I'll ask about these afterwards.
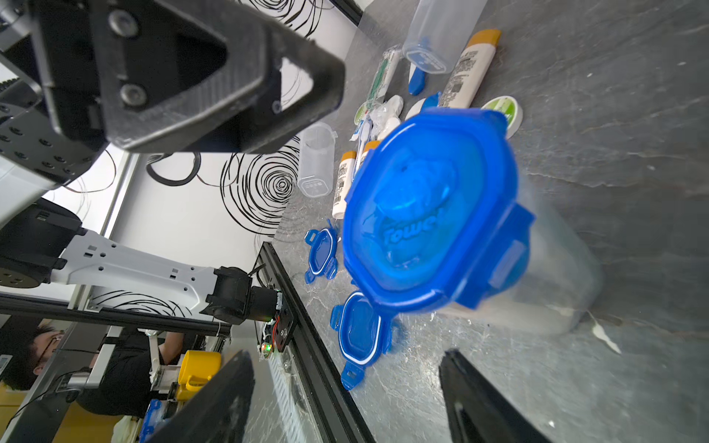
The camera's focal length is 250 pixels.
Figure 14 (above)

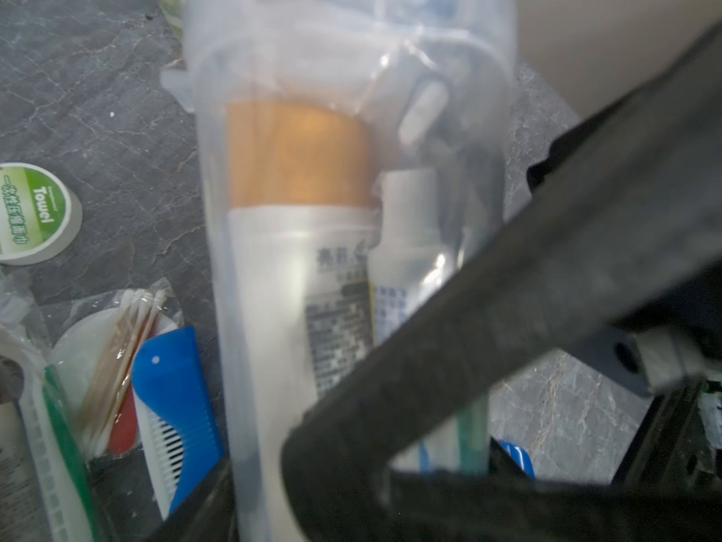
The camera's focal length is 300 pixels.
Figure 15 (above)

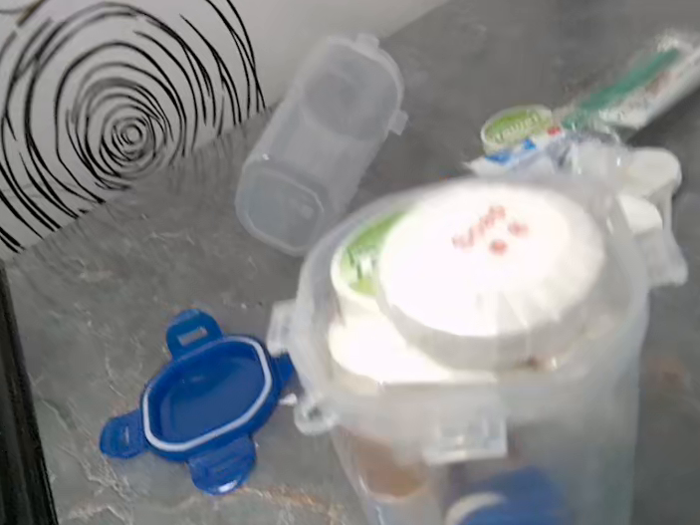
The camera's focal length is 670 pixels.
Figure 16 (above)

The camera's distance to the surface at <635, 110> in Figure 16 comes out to 422 millimeters.
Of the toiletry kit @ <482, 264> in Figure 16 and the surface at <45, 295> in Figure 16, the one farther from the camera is the surface at <45, 295> in Figure 16.
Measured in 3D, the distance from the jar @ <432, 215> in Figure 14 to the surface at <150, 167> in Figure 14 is 784 millimeters.
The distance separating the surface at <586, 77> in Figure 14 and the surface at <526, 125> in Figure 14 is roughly 47 millimeters.
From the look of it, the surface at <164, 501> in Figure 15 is 132 millimeters from the camera.
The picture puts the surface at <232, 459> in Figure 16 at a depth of 319 millimeters.
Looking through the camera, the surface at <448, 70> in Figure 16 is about 611 millimeters away.
